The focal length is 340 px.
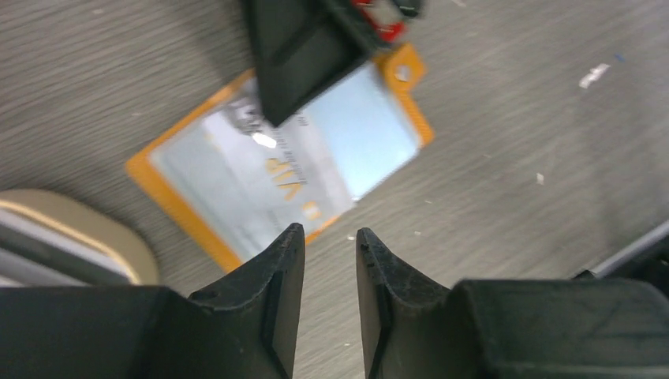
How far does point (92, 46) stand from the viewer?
17.4cm

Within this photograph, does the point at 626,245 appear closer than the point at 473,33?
No

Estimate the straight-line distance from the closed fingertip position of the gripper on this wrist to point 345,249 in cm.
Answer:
8.3

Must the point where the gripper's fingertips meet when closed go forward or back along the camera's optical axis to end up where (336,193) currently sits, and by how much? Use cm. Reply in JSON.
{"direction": "forward", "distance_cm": 6.4}

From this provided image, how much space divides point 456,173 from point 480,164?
0.069 feet

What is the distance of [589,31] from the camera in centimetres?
25.5

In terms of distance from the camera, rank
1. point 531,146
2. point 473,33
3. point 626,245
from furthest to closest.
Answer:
point 626,245 → point 531,146 → point 473,33

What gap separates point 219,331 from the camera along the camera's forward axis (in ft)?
0.157

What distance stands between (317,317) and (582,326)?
0.216 metres

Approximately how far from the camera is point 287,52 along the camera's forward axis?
15.0 centimetres

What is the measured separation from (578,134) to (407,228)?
16.1cm

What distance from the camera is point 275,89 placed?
166mm

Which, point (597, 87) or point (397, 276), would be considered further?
point (597, 87)

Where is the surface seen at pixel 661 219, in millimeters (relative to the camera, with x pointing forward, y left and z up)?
(306, -297, -25)

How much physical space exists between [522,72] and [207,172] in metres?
0.227

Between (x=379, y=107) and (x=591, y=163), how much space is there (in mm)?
195

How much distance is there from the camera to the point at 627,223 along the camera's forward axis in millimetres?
296

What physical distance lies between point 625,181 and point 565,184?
65 mm

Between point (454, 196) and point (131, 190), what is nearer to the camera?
point (131, 190)

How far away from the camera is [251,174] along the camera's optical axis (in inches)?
7.73

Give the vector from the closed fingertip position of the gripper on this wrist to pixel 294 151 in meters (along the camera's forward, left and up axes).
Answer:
(0.051, 0.021, 0.042)

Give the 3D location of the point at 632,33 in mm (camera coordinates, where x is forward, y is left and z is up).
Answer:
(266, -234, 124)

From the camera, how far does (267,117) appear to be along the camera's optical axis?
18.0 centimetres

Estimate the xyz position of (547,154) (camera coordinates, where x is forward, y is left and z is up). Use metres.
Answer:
(0.261, -0.164, 0.029)

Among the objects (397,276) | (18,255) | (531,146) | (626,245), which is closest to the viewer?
(397,276)

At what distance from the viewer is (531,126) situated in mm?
254

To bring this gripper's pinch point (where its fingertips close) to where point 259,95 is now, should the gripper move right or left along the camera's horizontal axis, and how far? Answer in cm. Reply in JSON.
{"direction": "left", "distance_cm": 3.5}
